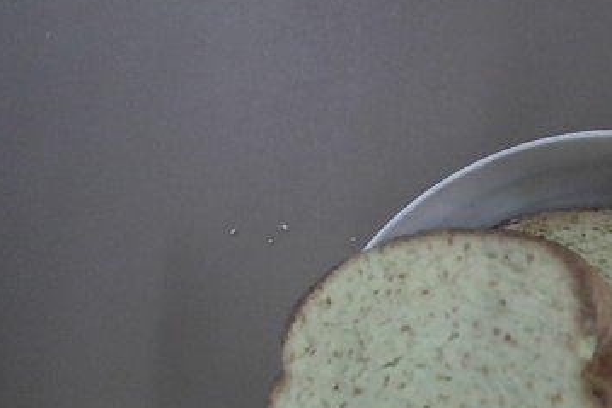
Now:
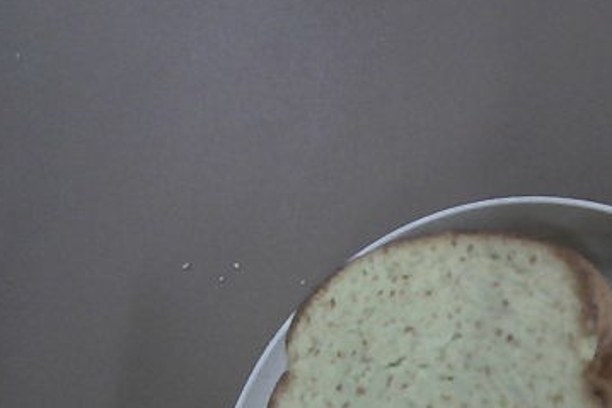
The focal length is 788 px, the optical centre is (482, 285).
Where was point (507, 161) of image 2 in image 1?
[557, 103]
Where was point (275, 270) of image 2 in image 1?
[324, 229]
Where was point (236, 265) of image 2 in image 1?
[283, 226]
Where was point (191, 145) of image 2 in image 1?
[230, 111]
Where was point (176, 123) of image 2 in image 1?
[213, 90]
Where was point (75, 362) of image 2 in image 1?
[127, 333]
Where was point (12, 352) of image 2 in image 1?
[63, 328]
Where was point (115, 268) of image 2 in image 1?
[160, 238]
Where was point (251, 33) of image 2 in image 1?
out of view
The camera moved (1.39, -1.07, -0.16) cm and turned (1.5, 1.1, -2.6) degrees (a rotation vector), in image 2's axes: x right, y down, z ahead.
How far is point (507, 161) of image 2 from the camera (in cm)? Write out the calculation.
Match in image 1: (557, 103)
Lens distortion: small
Corrected for the turn = (557, 103) rotated by (-1.5, -1.1, 2.6) degrees = (549, 128)
Disparity in x = 549 − 507 = 42 px
Pixels from centre = 549 − 482 = 67 px
Depth = (focal length × move right − pixels from centre × move ahead) / disparity = (788 × 1.39 − 67 × (-0.16)) / 42 = (1095.32 − (-10.72)) / 42 = 1106.04 / 42 = 26.3 cm
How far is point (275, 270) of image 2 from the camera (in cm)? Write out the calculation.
Match in image 1: (324, 229)
Lens distortion: small
Corrected for the turn = (324, 229) rotated by (-1.5, -1.1, 2.6) degrees = (311, 242)
Disparity in x = 311 − 275 = 36 px
Pixels from centre = 311 − 482 = -171 px
Depth = (focal length × move right − pixels from centre × move ahead) / disparity = (788 × 1.39 − (-171) × (-0.16)) / 36 = (1095.32 − 27.36) / 36 = 1067.96 / 36 = 29.7 cm
